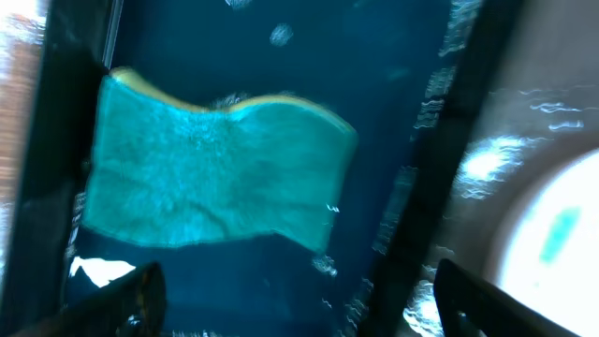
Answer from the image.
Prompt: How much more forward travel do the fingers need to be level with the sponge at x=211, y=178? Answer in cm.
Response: 4.6 centimetres

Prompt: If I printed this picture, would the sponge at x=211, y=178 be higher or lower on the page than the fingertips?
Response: Higher

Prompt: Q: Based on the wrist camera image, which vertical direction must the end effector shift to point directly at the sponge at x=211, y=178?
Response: Up

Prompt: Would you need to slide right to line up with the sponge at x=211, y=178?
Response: No

